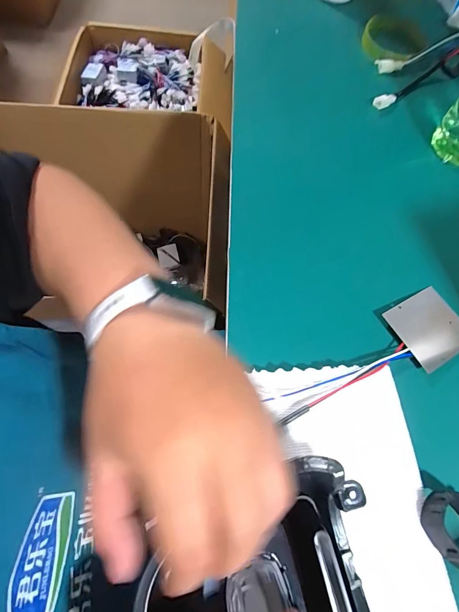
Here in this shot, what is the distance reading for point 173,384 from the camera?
14.5cm

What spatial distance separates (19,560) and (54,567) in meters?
0.026

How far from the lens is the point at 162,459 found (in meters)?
0.129

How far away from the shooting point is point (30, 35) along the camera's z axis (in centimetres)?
173.0

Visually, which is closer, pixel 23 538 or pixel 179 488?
pixel 179 488

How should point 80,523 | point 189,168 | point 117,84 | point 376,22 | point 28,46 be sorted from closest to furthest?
point 80,523 → point 376,22 → point 189,168 → point 117,84 → point 28,46

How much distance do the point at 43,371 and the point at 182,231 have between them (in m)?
0.860

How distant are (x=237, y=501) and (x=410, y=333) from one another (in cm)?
23.1

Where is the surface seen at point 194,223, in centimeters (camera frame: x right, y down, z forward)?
(-10.4, -24.6, 100.2)

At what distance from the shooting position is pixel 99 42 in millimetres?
1270

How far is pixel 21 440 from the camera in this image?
17.8 cm

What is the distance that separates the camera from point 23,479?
17.7 cm

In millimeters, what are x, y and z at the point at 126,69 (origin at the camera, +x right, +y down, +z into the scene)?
(-375, -859, 1229)

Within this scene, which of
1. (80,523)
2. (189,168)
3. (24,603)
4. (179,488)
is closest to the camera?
(179,488)

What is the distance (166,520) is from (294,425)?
14.2 centimetres

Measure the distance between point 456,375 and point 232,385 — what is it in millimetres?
243

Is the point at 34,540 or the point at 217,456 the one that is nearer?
the point at 217,456

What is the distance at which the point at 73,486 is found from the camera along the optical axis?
0.684ft

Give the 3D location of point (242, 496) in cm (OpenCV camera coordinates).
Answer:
(0.5, 7.6, 13.5)

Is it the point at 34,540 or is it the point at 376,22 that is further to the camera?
the point at 376,22

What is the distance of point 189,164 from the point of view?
0.848 m

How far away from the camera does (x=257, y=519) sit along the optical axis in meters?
0.137

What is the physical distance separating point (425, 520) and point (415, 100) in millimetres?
470
